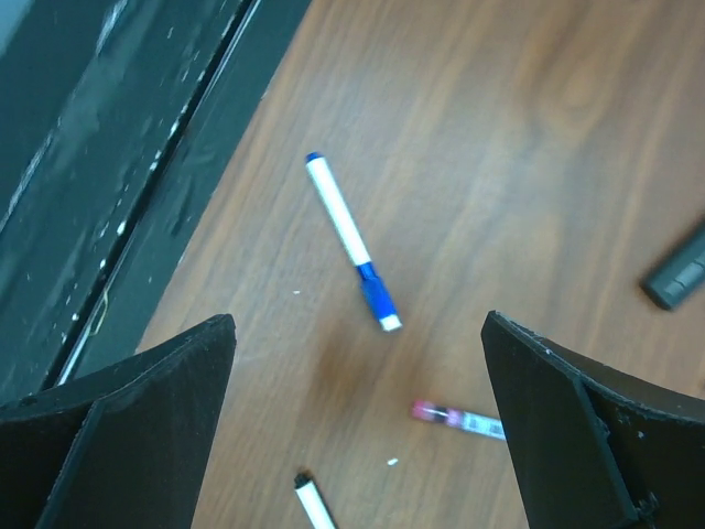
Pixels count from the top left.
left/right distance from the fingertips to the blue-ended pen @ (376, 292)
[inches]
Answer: right by 0.4 inches
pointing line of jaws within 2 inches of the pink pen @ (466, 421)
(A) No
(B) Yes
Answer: A
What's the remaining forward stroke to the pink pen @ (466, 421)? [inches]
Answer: 0.3 inches
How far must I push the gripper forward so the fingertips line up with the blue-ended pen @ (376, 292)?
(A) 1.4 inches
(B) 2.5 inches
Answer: B
